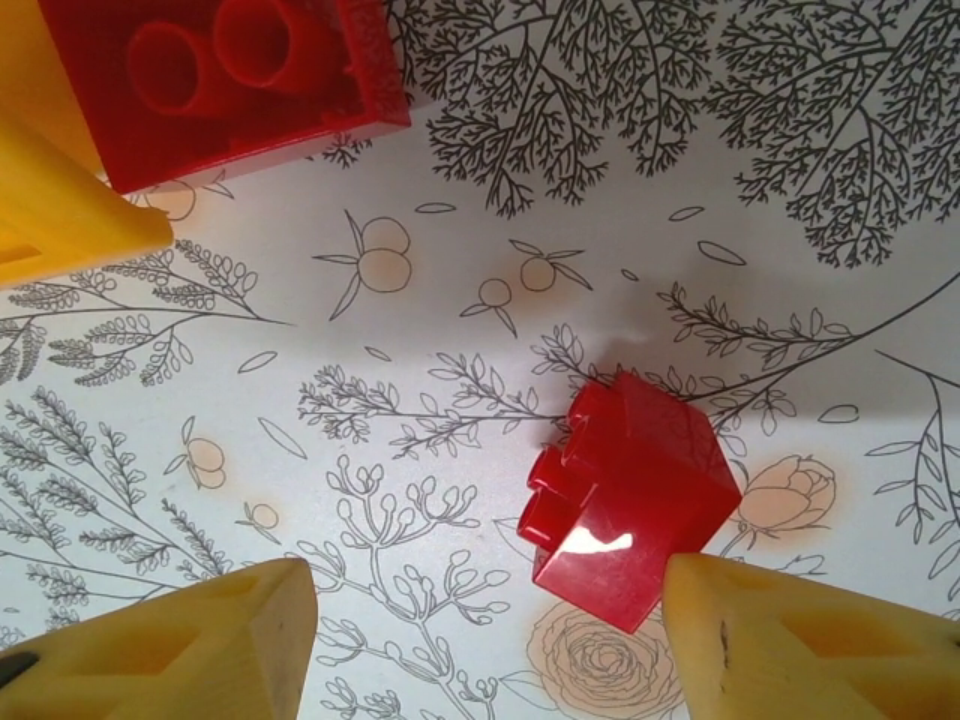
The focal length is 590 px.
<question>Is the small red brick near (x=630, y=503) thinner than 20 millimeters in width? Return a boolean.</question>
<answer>False</answer>
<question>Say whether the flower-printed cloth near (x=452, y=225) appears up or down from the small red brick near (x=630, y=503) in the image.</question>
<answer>Up</answer>
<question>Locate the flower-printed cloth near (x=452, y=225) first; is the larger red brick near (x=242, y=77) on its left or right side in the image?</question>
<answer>Left</answer>
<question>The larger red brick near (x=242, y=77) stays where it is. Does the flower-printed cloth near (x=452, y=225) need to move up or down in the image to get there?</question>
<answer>Up</answer>
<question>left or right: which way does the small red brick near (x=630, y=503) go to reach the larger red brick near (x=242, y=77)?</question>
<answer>Left</answer>
